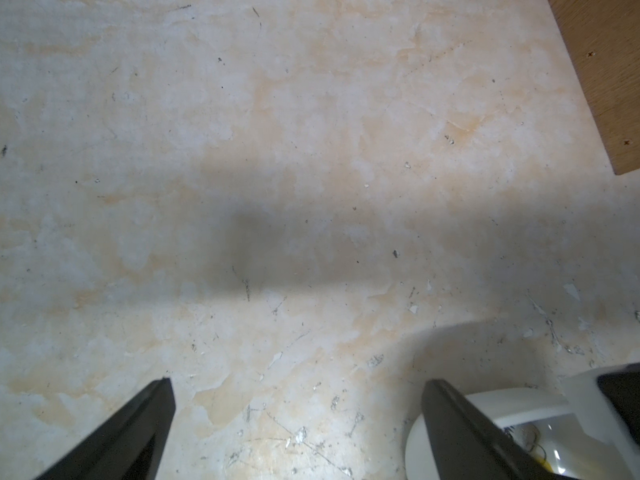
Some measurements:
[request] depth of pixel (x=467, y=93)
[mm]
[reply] 285 millimeters
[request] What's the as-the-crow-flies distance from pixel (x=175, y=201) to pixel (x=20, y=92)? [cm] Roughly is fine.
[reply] 15 centimeters
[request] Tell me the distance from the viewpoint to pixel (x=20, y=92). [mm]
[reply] 205 millimeters
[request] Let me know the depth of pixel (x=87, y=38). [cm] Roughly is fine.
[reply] 22 centimeters
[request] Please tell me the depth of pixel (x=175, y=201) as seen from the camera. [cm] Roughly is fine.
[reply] 21 centimeters
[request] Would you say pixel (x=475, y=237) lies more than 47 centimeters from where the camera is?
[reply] no
